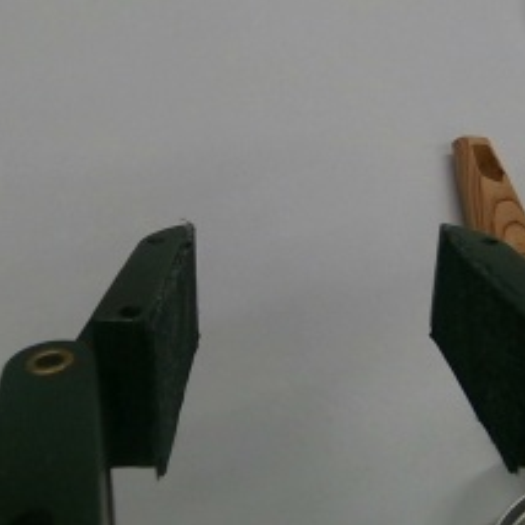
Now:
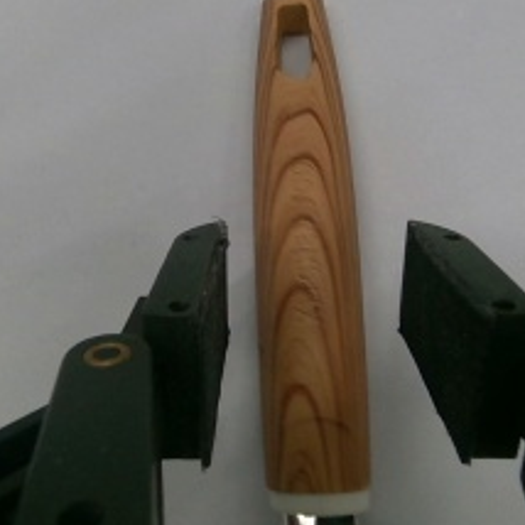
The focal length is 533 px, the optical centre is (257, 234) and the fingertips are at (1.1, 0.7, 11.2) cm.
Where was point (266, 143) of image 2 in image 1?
[485, 214]
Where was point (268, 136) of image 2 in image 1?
[487, 210]
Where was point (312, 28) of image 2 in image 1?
[496, 157]
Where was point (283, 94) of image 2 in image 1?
[491, 188]
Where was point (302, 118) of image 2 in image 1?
[507, 202]
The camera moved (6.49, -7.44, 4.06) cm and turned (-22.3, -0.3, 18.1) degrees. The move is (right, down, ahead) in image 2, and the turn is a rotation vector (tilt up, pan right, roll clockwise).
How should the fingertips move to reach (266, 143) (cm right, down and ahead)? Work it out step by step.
Match in image 1: (485, 214)
Lens distortion: small
With the camera's turn undone = (485, 214) rotated by (22.3, 0.3, -18.1) degrees = (462, -89)
Disparity in y = -89 - 143 = -232 px
Pixels from centre = -89 - 234 = -323 px
Depth = (focal length * move down - pixels from centre * move ahead) / disparity = (533 * (-7.44) - (-323) * 4.06) / (-232) = (-3965.52 - (-1311.38)) / (-232) = -2654.14 / (-232) = 11.4 cm
Right of the camera = (x - centre x) * depth / focal length = (266 - 257) * 11.4 / 533 = 0.2 cm
Down from the camera = (y - centre y) * depth / focal length = (143 - 234) * 11.4 / 533 = -1.9 cm
Offset = (right, down, depth) - fingertips = (0.2, -1.9, 11.4) - (1.1, 0.7, 11.2) = (-0.9, -2.6, 0.2) cm
Would closing now pinch that exact spot? no
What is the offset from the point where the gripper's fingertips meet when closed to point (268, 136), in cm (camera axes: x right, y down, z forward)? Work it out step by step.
Match in image 1: (487, 210)
Lens distortion: small
With the camera's turn undone = (487, 210) rotated by (22.3, 0.3, -18.1) degrees = (464, -95)
Disparity in y = -95 - 136 = -231 px
Pixels from centre = -95 - 234 = -329 px
Depth = (focal length * move down - pixels from centre * move ahead) / disparity = (533 * (-7.44) - (-329) * 4.06) / (-231) = (-3965.52 - (-1335.74)) / (-231) = -2629.78 / (-231) = 11.4 cm
Right of the camera = (x - centre x) * depth / focal length = (268 - 257) * 11.4 / 533 = 0.2 cm
Down from the camera = (y - centre y) * depth / focal length = (136 - 234) * 11.4 / 533 = -2.1 cm
Offset = (right, down, depth) - fingertips = (0.2, -2.1, 11.4) - (1.1, 0.7, 11.2) = (-0.9, -2.8, 0.2) cm
Would closing now pinch that exact spot? no
